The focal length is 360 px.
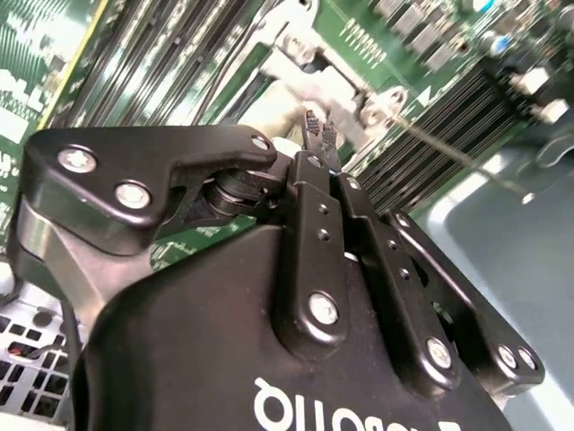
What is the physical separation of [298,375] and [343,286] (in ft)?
0.073

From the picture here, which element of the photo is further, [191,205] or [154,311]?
[191,205]

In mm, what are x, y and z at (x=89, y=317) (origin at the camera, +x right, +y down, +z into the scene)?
(-38, 20, 68)

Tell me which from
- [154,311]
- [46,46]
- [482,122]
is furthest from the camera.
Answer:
[482,122]

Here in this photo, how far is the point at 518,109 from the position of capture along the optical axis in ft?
0.499

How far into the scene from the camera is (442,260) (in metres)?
0.116

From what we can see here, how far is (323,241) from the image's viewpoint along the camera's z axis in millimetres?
87

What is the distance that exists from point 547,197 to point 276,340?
0.149 meters

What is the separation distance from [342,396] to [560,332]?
108mm

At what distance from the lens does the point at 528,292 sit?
140 millimetres

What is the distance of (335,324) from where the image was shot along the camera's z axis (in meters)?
0.067

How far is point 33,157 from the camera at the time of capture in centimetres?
6.7

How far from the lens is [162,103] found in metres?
0.148

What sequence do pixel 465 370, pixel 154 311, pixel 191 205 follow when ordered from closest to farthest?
pixel 154 311 → pixel 465 370 → pixel 191 205

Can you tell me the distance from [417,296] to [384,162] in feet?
0.333

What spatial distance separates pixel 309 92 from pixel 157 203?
0.305ft

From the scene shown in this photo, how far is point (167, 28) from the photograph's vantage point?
13.1 cm

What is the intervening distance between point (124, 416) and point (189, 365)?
0.036 ft

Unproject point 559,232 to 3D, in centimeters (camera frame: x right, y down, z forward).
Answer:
(11.2, 0.7, 14.3)

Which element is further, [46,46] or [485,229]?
[485,229]

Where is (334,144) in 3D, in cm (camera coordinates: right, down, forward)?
(2.1, -3.0, 15.2)

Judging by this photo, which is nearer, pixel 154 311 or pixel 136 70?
pixel 154 311

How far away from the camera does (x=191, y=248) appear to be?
0.198 m
